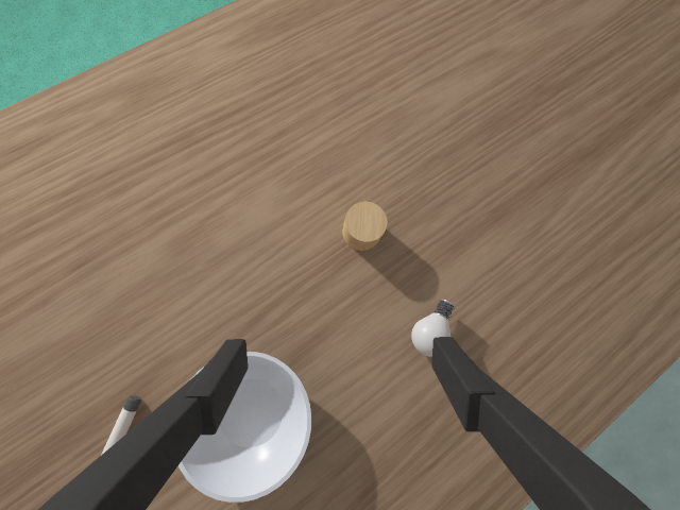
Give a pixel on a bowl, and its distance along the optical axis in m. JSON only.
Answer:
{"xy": [254, 436], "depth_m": 0.245}

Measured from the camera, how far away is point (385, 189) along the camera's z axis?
0.993 feet

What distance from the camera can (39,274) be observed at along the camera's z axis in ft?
0.87

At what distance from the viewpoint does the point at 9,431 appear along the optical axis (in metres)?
0.24

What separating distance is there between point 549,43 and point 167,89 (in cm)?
42.0

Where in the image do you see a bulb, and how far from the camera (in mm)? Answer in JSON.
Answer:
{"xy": [432, 327], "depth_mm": 247}

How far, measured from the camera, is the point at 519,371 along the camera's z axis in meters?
0.27

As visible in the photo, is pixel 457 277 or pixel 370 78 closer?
pixel 457 277

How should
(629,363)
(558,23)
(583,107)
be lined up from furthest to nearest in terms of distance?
(558,23) → (583,107) → (629,363)

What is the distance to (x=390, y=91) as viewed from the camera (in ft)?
1.07

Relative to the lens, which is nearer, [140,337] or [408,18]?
[140,337]

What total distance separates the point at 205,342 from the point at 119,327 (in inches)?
2.85

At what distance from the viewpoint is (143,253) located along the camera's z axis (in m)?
0.28

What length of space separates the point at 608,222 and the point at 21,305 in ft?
1.76

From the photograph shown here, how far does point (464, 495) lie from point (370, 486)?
7.6 centimetres

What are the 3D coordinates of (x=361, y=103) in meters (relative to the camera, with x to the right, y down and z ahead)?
(0.022, -0.156, 0.322)

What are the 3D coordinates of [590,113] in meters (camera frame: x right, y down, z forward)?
(0.270, -0.153, 0.337)

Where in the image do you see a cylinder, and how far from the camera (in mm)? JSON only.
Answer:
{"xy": [363, 225], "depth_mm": 261}

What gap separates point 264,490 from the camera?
0.21 m

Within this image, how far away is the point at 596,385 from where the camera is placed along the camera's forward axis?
274 mm
